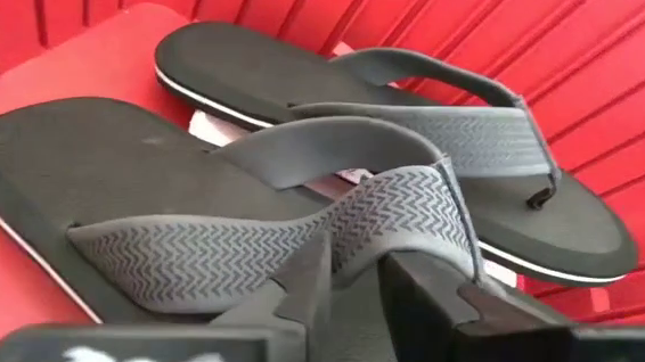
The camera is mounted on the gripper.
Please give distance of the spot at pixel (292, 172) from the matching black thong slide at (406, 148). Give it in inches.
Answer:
around 2.1in
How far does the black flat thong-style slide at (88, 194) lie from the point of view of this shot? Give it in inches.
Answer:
around 5.3in
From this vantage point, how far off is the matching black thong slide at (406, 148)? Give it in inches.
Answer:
around 5.1in
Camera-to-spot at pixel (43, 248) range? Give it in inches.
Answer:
around 4.9in
